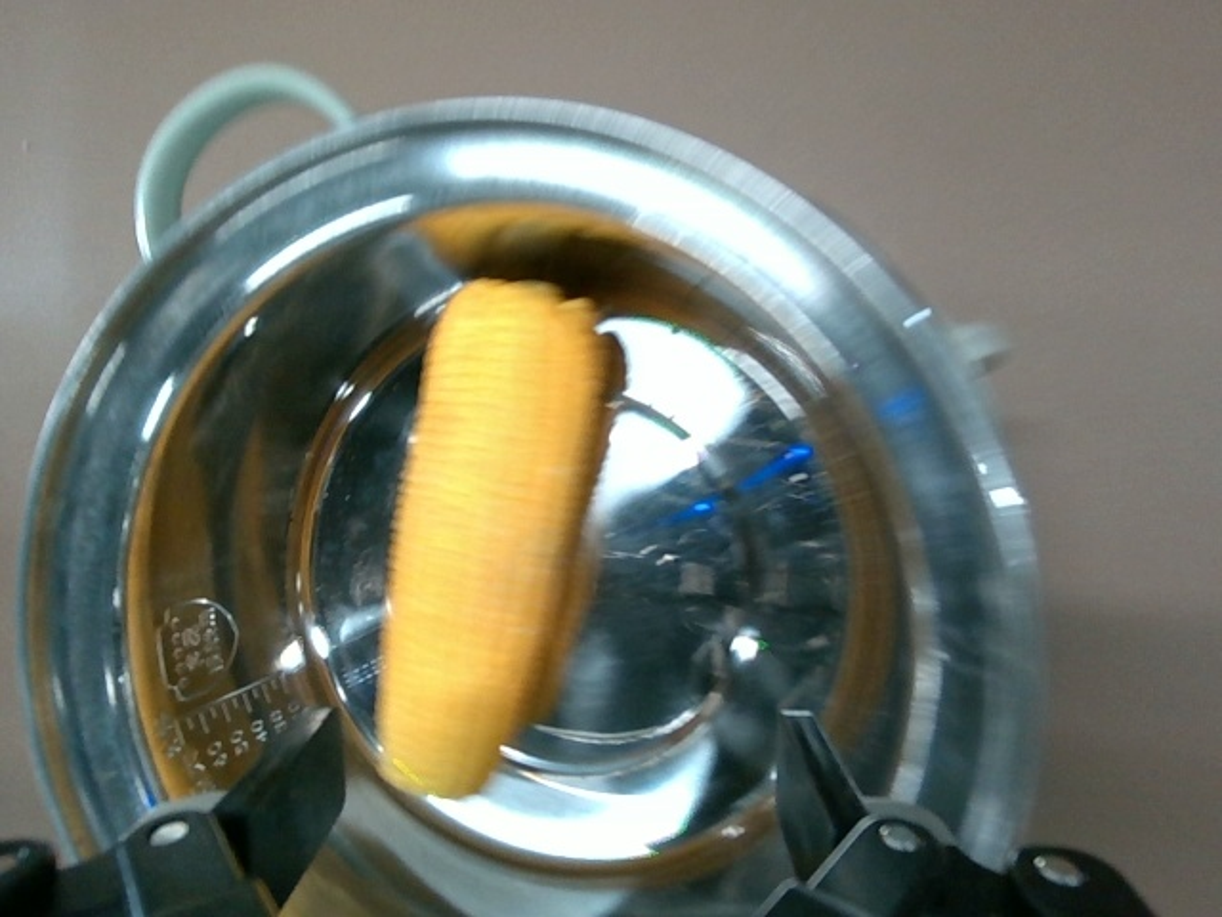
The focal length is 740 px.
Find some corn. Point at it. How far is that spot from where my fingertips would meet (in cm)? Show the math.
Where the fingertips would meet: pixel (567, 730), depth ≈ 16.4 cm
Corn: pixel (487, 537), depth ≈ 18.2 cm
Ahead = object depth - fingertip depth = 18.2 - 16.4 = 1.8 cm
Right of the fingertips ≈ -2.1 cm
Down from the fingertips ≈ -4.1 cm
Distance = √(ahead² + right² + down²) = √(1.8² + (-2.1)² + (-4.1)²) = 4.9 cm
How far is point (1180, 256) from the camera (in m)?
0.25
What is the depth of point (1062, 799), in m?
0.26
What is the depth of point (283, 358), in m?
0.21
